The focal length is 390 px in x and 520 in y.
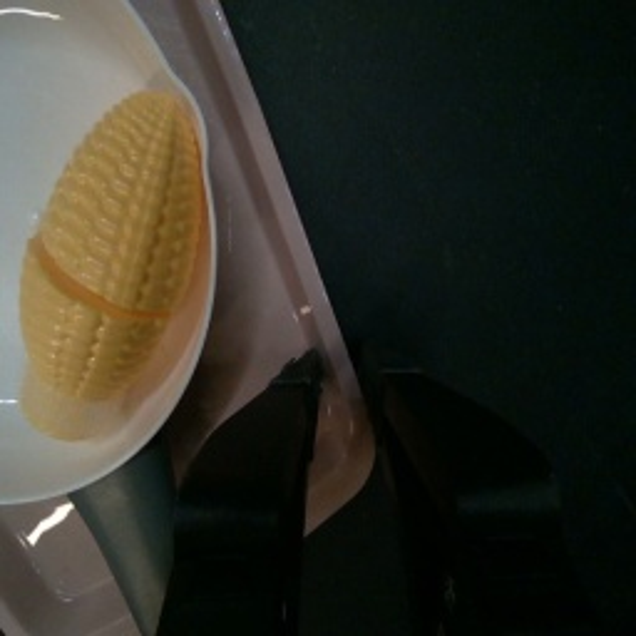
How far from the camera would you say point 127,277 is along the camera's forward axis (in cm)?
10.0

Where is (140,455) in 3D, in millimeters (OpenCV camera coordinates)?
(-58, 34, 124)

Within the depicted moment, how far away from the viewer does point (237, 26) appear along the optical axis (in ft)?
0.42

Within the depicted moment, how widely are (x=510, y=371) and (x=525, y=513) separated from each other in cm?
10.0

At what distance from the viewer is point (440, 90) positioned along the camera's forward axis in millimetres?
140

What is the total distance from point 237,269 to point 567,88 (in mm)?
133

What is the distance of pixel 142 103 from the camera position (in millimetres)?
101

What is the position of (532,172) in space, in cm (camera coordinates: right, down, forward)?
(8.1, -4.1, 14.8)

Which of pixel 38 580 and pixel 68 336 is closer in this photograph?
pixel 68 336

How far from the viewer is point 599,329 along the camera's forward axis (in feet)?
0.53

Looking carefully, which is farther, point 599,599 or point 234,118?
point 599,599

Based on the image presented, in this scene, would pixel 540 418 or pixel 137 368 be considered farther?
pixel 540 418

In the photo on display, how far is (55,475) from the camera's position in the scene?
4.80 inches

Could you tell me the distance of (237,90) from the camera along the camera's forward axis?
0.13 m

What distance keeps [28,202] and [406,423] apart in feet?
0.42

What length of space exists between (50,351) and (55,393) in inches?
0.47

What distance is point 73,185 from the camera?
99 millimetres

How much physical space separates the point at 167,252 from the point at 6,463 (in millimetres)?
80

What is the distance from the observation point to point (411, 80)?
0.14 m

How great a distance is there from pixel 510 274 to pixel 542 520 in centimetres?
9.8

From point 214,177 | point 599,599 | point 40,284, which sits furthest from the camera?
point 599,599

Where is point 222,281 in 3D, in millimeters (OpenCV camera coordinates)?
(-35, -9, 141)

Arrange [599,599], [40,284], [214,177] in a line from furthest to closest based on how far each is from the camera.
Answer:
[599,599] → [214,177] → [40,284]
